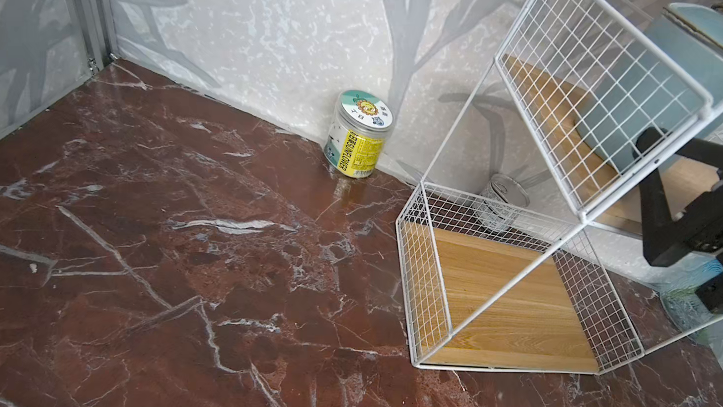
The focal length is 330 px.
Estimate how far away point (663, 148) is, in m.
0.169
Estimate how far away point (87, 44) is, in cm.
42.5
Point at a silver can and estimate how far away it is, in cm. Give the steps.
Position in the image: (502, 191)
Edges: (483, 224), (517, 182)
Span in the image = sqrt((517 - 483)^2 + (224 - 182)^2) = 54 px
Physical span: about 9.0 cm
Depth = focal length * physical span / span in the image = 330 * 9.0 / 54 = 55.0 cm
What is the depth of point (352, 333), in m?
0.362
